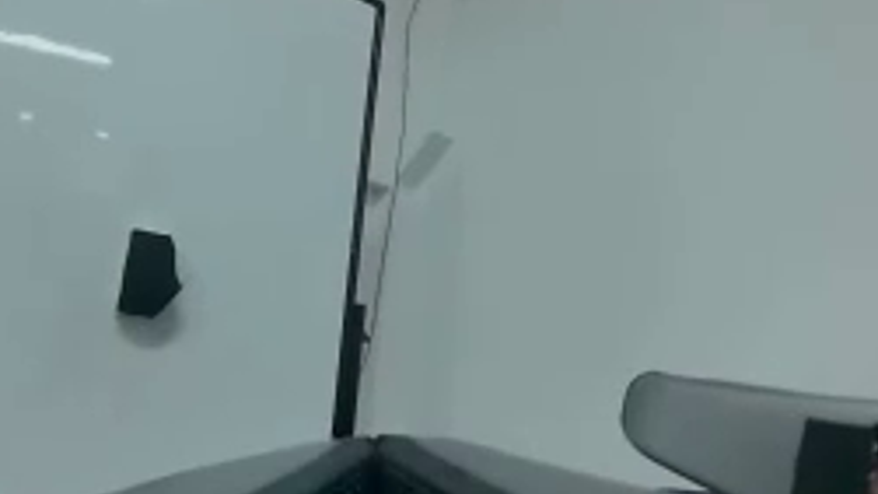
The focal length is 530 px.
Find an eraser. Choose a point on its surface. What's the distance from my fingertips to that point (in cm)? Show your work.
Where the fingertips would meet: at (418, 431), depth ≈ 11.0 cm
Eraser: at (148, 275), depth ≈ 66.0 cm
Ahead = object depth - fingertip depth = 66.0 - 11.0 = 55.0 cm
Right of the fingertips ≈ -31.6 cm
Down from the fingertips ≈ 6.1 cm
Total distance = √(ahead² + right² + down²) = √(55.0² + (-31.6)² + 6.1²) = 63.7 cm
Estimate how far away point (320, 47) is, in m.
0.88
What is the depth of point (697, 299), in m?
1.01
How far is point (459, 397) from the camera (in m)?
1.34
